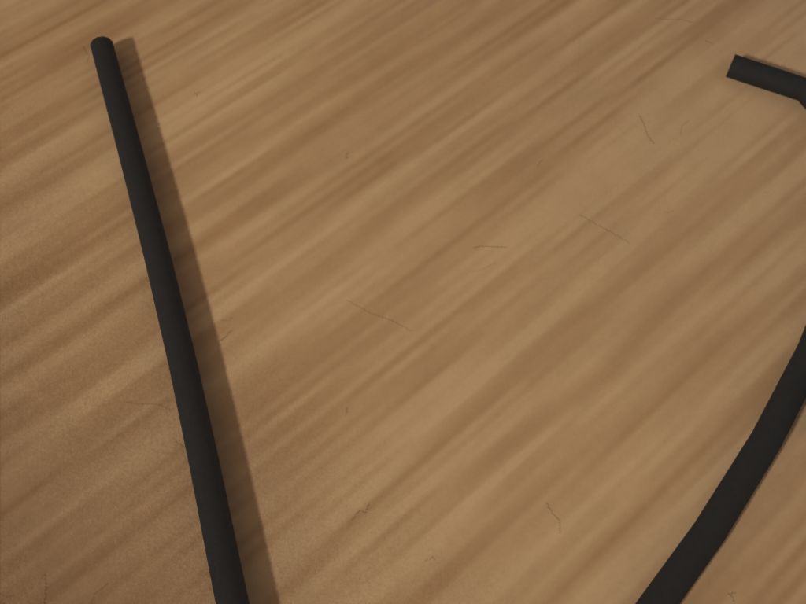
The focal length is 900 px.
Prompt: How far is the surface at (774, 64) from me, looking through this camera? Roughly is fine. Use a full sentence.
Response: The distance between the lens and the surface at (774, 64) is 0.26 m.

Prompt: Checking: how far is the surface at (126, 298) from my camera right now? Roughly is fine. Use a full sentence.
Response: The scene depth at the surface at (126, 298) is 0.22 m.

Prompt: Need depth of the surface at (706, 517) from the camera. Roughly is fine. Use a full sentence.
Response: The distance between the lens and the surface at (706, 517) is 0.19 m.

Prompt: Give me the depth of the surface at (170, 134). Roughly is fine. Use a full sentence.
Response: From where the picture was taken, the surface at (170, 134) is about 0.25 m away.

